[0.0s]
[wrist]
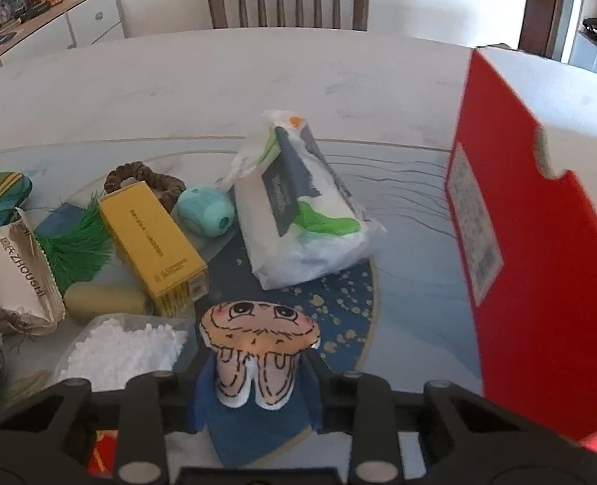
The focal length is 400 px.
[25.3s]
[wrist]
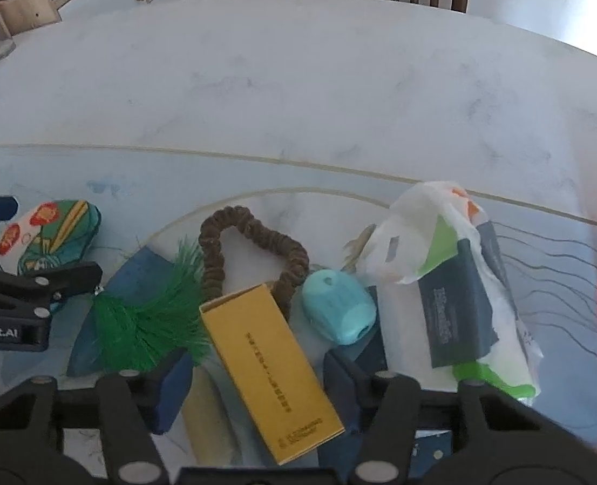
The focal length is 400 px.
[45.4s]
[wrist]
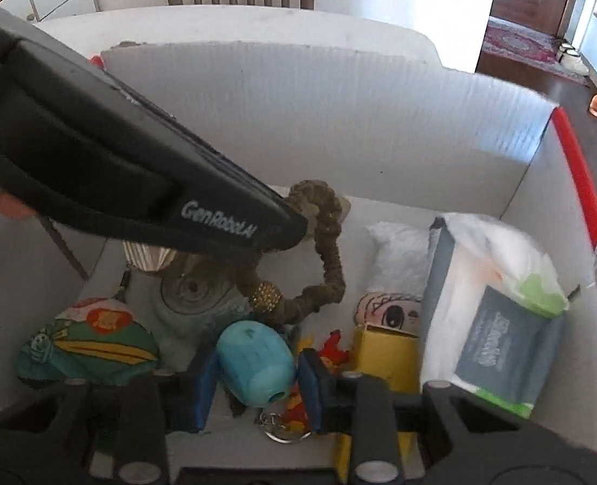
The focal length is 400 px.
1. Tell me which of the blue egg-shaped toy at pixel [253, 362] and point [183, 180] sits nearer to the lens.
Point [183, 180].
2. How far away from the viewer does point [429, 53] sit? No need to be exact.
427 millimetres.
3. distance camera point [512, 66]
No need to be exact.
1946 millimetres.
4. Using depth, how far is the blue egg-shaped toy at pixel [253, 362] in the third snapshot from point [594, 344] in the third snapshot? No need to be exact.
135 millimetres.
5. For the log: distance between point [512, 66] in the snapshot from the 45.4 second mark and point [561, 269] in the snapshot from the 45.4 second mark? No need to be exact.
2342 millimetres.
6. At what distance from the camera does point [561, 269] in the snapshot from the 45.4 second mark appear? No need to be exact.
172 millimetres.
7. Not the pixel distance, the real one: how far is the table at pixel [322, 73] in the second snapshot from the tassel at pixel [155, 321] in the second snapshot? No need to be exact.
250 millimetres.
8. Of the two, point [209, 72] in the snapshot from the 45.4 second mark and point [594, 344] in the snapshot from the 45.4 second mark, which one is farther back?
Point [209, 72] in the snapshot from the 45.4 second mark.
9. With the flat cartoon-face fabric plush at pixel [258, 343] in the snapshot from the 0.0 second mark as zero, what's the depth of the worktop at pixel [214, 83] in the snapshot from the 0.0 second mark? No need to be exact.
283 millimetres.
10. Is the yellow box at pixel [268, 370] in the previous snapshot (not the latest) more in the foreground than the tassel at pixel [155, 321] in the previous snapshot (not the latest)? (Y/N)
Y.
